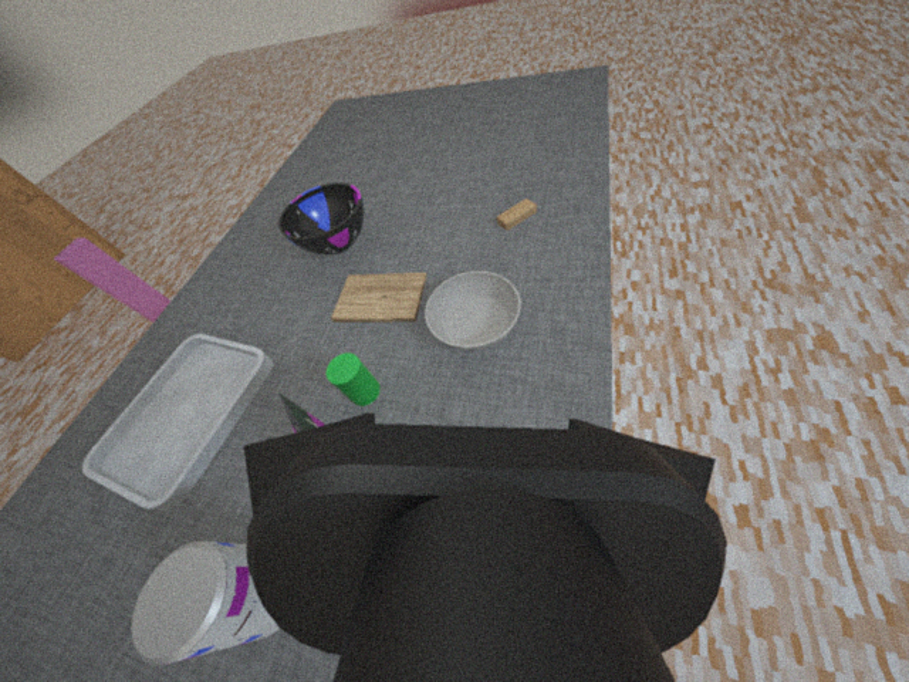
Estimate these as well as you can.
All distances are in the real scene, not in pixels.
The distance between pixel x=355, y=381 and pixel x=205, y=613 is 21.9 centimetres.
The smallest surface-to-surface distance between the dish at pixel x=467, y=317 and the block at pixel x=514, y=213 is 12.8 centimetres.
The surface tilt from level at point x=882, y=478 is 0 degrees.
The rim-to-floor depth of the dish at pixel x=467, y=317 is 3.2 centimetres.
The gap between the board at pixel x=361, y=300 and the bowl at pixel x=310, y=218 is 4.9 centimetres.
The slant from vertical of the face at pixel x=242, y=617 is 0 degrees.
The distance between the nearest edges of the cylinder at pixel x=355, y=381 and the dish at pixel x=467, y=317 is 9.2 centimetres.
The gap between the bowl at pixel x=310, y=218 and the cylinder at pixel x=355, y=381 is 22.8 centimetres.
